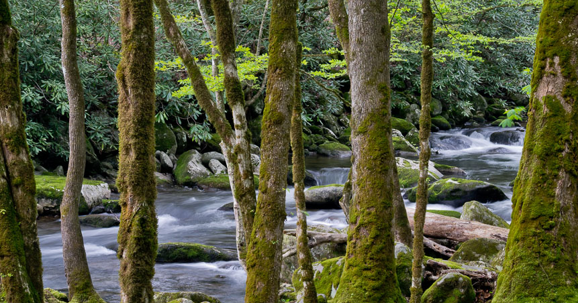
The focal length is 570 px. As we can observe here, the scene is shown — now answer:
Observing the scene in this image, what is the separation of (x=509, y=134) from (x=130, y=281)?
2385 cm

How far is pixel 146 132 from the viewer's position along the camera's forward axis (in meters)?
3.34

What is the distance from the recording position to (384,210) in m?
6.54

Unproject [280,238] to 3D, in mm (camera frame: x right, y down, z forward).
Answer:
(-54, 594, 3875)

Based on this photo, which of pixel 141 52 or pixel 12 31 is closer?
pixel 141 52

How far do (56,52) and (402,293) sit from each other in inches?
592

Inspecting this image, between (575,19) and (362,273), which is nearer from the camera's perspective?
(575,19)

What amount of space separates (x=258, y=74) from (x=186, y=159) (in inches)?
160

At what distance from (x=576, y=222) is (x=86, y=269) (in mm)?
6582

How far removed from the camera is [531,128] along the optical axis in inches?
213

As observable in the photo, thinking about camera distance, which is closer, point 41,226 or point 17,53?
point 17,53

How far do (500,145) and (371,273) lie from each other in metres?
19.8

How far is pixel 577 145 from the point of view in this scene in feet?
16.9

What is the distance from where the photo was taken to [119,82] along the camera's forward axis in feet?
11.1

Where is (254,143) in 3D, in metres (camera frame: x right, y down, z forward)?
(-1.38, -0.30, 23.36)

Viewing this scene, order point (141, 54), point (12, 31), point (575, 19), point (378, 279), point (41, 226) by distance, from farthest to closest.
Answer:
point (41, 226) > point (378, 279) > point (575, 19) > point (12, 31) > point (141, 54)

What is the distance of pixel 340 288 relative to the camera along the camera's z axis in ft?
21.6

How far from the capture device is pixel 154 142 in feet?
11.1

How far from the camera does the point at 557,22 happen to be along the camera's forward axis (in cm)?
523

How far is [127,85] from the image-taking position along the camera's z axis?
3.32 meters

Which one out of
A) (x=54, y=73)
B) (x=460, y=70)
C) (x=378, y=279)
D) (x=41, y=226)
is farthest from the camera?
(x=460, y=70)

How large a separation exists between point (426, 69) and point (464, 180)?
963 centimetres

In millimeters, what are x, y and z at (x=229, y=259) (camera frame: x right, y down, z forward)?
(-1289, 2389, 12730)
